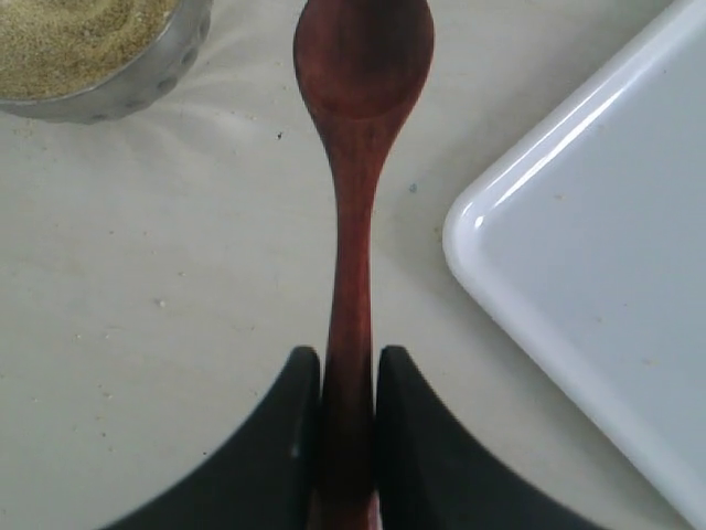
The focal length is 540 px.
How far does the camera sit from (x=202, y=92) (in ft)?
0.994

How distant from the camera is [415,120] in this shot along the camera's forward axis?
282 mm

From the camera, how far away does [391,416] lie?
9.1cm

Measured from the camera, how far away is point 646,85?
0.268 m

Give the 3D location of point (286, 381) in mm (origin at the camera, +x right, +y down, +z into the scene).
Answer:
(-12, 25, 98)

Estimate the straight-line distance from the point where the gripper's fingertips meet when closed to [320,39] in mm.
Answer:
77

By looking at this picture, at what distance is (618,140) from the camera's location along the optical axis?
0.264 m

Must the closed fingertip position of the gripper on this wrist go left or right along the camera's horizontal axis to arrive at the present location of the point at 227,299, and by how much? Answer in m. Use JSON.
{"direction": "left", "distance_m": 0.062}

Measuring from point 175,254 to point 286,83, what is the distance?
10.9 cm

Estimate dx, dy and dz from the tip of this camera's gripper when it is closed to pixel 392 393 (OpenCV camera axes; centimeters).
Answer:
(0.8, -0.5, -2.5)

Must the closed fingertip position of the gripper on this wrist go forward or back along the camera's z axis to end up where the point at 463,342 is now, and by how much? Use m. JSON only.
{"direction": "forward", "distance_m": 0.134}

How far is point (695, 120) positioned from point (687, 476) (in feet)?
0.527

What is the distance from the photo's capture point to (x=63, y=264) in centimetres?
29.1

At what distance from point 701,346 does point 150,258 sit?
0.264 metres

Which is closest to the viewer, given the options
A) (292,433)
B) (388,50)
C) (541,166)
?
(292,433)

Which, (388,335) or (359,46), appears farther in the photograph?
(388,335)

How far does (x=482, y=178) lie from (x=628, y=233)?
0.071m

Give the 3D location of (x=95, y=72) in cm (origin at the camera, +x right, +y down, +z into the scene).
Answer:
(-12.3, -8.1, 26.4)

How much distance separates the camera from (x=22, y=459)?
0.271 meters

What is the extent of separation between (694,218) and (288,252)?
0.191 meters

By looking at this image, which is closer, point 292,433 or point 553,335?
point 292,433

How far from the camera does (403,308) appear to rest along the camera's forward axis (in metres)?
0.262

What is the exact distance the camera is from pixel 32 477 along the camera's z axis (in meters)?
0.268

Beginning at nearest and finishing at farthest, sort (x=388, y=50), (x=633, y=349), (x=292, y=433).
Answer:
(x=292, y=433), (x=388, y=50), (x=633, y=349)

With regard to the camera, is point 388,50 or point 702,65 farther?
point 702,65

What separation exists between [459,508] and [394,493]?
0.027 meters

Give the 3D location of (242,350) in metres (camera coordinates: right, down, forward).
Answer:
(-0.053, 0.053, 0.268)
